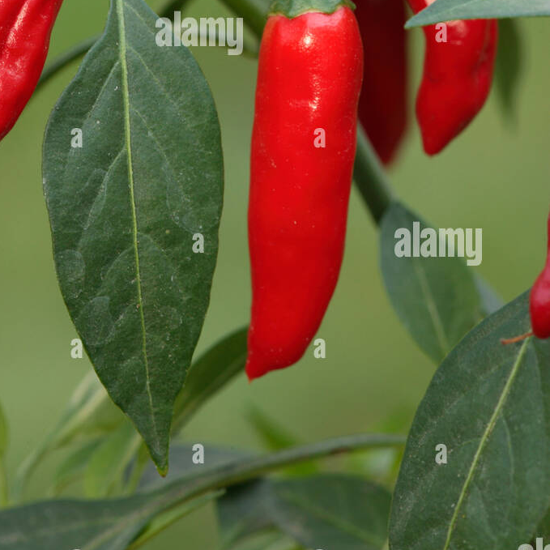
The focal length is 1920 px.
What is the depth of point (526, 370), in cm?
27.5
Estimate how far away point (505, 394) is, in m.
0.274
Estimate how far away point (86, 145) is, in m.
0.259
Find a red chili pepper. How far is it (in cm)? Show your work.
Position in the image: (300, 178)
Endpoints: (280, 368), (317, 13)
Span in pixels = √((317 − 280)² + (368 − 13)²) = 357 px
Real span ≈ 4.9 cm
Depth = focal length × real span ÷ span in pixels = 1920 × 4.9 ÷ 357 = 26.4 cm
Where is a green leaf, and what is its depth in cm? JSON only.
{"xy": [134, 207], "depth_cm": 25.9}
